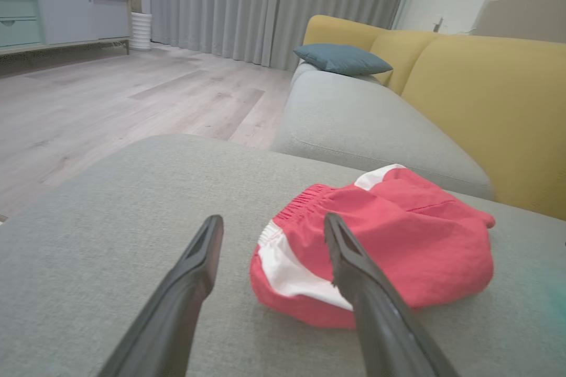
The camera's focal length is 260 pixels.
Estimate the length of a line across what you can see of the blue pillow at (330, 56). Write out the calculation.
Real size ≈ 64.5 cm
Opposite edges: (294, 49), (392, 69)
Apparent size = √((392 - 294)² + (69 - 49)²) = 100 px
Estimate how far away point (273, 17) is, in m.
3.135
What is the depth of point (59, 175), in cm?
85.6
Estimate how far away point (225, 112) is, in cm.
163.7
